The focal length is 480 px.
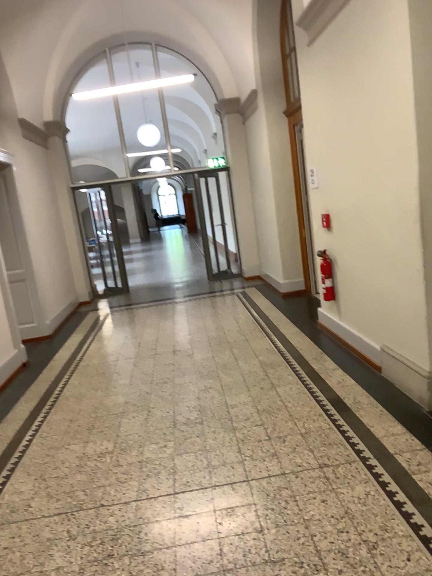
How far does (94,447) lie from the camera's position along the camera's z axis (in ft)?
10.4

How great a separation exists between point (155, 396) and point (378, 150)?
2.53 metres

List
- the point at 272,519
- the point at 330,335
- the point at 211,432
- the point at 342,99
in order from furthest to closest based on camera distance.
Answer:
1. the point at 330,335
2. the point at 342,99
3. the point at 211,432
4. the point at 272,519

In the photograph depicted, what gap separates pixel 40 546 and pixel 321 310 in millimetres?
3444

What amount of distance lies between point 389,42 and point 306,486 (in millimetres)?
2630

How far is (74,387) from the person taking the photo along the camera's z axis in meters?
4.38

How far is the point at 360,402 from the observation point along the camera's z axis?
3.30 m

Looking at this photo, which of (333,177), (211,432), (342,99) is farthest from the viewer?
(333,177)

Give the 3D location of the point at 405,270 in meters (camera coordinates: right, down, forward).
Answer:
(1.24, -0.11, 3.14)

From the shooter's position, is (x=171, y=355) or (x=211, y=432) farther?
(x=171, y=355)

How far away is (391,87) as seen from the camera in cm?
296

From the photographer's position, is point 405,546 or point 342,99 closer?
point 405,546

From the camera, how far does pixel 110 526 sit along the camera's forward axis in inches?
92.7

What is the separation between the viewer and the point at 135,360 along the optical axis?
4930mm

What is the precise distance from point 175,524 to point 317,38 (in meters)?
3.95

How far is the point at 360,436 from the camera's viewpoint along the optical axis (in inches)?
112

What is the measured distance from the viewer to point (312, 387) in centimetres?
370

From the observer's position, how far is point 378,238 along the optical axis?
3.49 meters

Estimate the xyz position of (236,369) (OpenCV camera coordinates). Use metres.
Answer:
(0.18, 0.75, 4.34)

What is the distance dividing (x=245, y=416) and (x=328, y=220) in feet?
6.99

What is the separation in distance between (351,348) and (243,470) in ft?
6.67

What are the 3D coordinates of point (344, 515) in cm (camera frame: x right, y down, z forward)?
(59, 106, 220)
